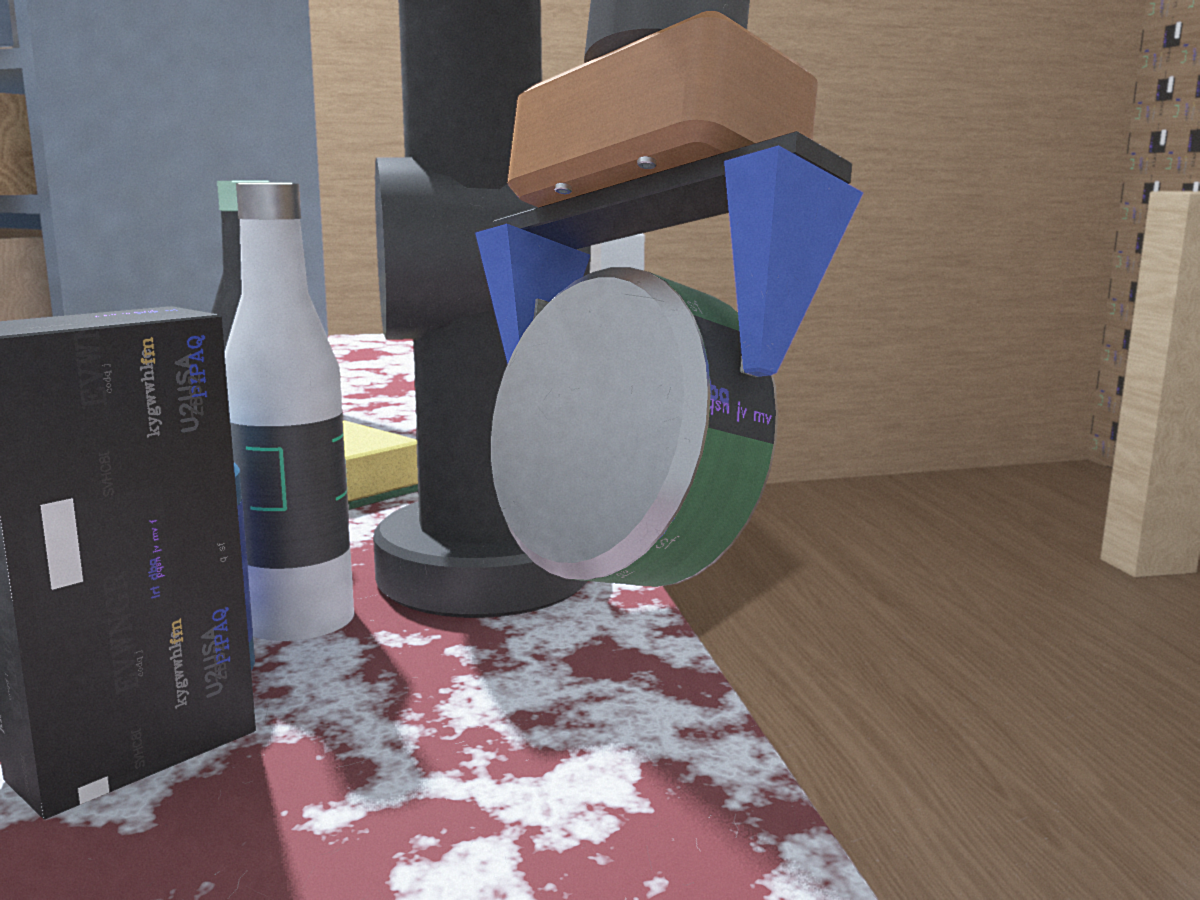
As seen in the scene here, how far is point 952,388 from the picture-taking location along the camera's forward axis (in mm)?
4033

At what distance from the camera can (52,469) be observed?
0.38 metres

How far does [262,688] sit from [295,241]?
0.713ft

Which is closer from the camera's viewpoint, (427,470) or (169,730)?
(169,730)

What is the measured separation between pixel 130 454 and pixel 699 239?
3.34 m

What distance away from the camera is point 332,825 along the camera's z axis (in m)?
0.39

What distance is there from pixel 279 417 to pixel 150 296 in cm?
41.8

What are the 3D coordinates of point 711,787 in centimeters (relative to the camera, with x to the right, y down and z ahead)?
(4.5, 13.5, 42.0)

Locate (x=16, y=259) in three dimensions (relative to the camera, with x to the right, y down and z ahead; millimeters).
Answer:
(-433, -141, 781)

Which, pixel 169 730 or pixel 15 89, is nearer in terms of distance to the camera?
pixel 169 730

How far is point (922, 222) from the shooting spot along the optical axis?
382.6 cm

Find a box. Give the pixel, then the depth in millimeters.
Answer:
[117,553], 398 millimeters

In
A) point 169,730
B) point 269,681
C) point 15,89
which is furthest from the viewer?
point 15,89

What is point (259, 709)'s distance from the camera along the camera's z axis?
47.8cm

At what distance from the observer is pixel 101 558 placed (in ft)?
1.29

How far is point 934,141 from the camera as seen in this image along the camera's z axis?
376.0cm

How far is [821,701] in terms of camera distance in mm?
2290

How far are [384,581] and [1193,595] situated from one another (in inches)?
114.35
